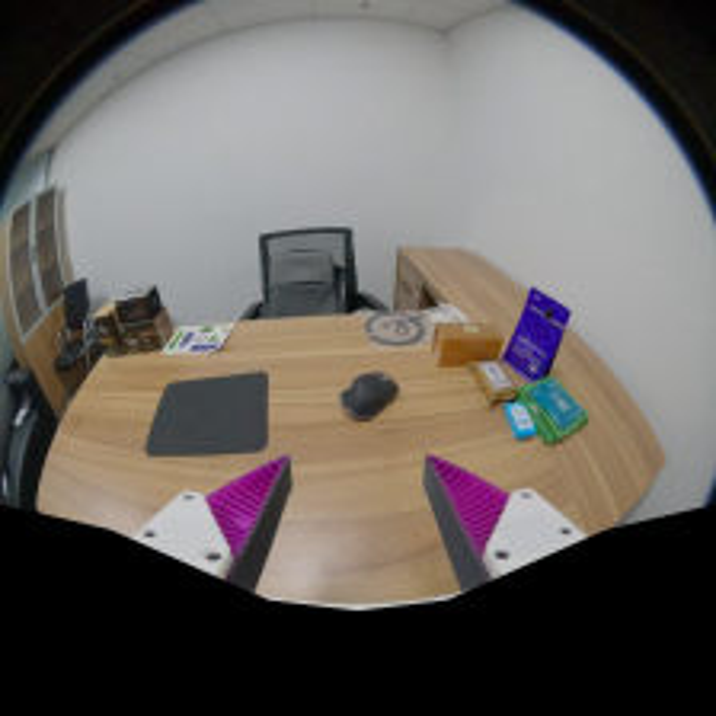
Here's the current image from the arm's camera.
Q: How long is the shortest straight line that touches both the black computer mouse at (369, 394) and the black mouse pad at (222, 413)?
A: Roughly 0.139 meters
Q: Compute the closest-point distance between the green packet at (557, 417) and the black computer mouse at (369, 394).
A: Roughly 0.231 meters
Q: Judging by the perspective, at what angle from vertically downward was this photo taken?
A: Roughly 53°
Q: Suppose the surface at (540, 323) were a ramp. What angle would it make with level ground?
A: Roughly 80°
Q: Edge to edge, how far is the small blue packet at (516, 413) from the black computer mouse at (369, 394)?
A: Roughly 0.216 meters
